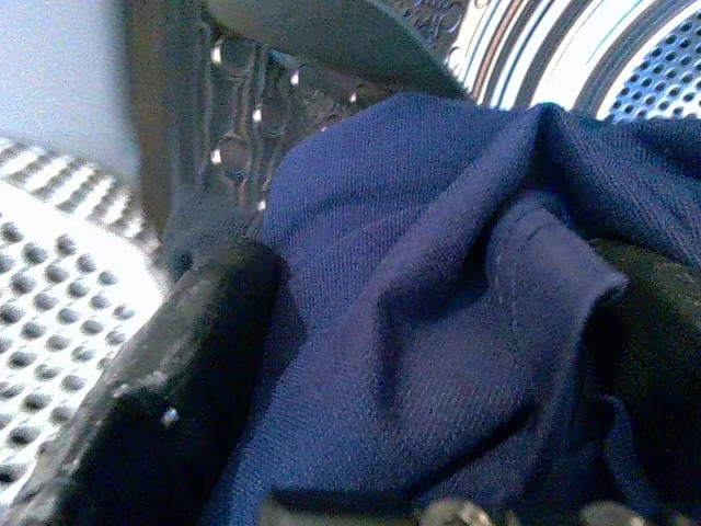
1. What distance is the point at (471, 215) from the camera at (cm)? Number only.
7.9
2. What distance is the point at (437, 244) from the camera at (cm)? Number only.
7.5
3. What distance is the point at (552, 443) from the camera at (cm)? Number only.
6.5
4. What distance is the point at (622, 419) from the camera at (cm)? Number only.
6.9
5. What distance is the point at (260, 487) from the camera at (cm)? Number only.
6.2
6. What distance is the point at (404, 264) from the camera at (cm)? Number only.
7.3
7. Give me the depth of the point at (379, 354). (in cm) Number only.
6.5
